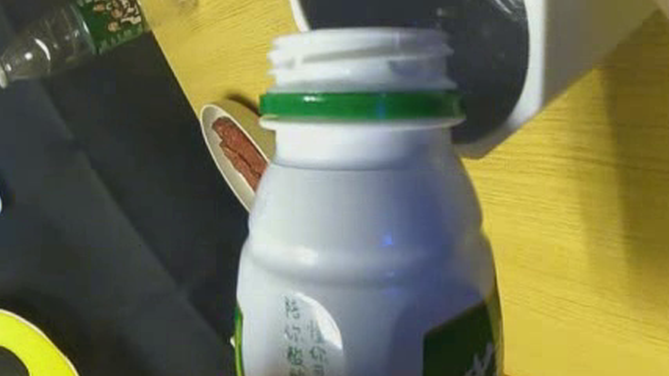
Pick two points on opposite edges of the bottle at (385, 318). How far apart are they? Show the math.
Physical size: about 4.9 cm
Edge pixels: (240, 318), (499, 318)
Size in the image = 499 - 240 = 259 px
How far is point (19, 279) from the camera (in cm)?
64.7
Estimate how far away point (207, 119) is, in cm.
59.7
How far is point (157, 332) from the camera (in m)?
0.762
